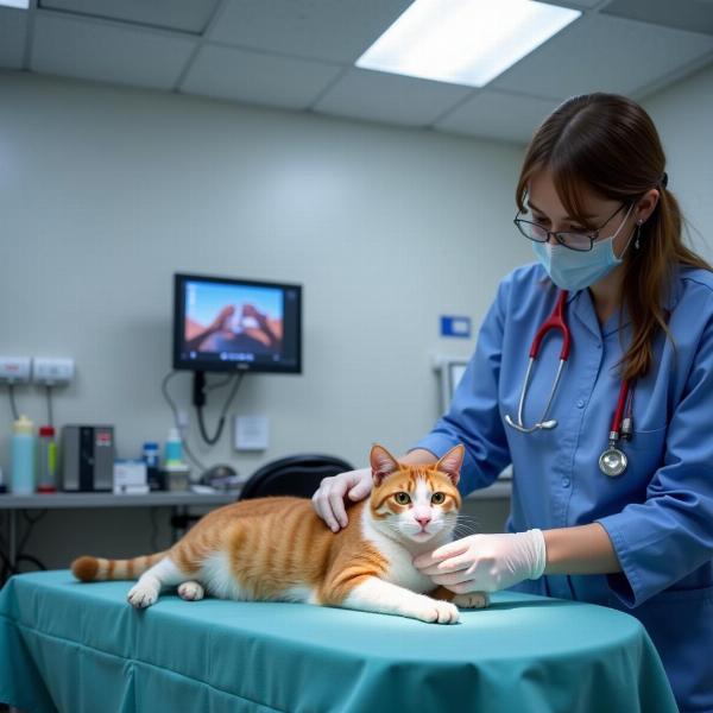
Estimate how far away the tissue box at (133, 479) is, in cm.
343.4
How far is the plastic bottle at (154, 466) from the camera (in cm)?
356.4
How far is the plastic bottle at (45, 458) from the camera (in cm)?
343.2
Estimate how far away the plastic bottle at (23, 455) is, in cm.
332.4
